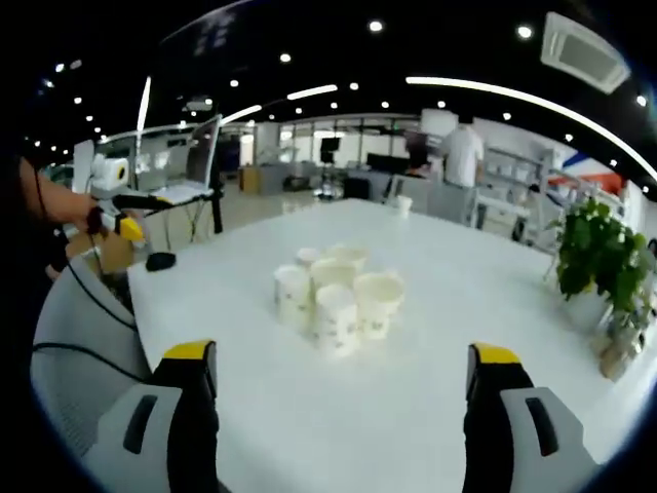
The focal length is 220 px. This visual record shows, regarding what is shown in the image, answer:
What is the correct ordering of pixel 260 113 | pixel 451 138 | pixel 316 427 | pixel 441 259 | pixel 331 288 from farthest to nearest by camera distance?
pixel 260 113 → pixel 451 138 → pixel 441 259 → pixel 331 288 → pixel 316 427

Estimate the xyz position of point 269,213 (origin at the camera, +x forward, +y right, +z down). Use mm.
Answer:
(3795, -1269, -674)

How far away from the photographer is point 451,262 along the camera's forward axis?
22.80 inches

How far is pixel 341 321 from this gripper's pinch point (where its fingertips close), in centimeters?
13.7

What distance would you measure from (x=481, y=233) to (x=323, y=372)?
3.268 ft

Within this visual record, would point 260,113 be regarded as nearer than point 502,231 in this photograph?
No

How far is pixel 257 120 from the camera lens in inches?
207.26

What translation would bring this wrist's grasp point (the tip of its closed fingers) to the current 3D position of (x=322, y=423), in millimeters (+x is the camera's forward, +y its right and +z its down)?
(53, -29, 134)

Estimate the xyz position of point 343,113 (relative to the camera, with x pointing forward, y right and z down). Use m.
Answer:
(5.215, 0.123, -3.811)

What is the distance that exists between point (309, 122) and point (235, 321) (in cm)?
622.8

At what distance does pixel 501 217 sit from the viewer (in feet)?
6.922

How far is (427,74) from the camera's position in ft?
8.372

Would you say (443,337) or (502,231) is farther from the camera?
(502,231)

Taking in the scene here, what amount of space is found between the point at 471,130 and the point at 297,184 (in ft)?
14.785

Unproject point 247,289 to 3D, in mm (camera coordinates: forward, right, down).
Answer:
(403, -182, 78)

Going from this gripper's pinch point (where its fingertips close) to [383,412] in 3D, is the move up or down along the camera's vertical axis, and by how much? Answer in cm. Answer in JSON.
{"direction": "down", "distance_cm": 13.2}

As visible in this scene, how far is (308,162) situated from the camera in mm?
5397

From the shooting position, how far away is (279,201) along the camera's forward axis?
4620mm

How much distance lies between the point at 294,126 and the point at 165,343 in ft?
20.737

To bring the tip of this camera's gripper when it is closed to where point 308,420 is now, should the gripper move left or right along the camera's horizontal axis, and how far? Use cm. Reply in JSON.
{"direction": "left", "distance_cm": 4.5}

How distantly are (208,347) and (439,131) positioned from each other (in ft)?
18.016

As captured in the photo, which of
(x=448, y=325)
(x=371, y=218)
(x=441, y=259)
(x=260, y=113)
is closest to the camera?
(x=448, y=325)

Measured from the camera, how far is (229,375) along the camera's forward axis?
221 mm

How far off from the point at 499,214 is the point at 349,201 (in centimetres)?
212.1

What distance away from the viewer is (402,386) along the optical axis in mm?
230

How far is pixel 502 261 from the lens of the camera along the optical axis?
61.1cm
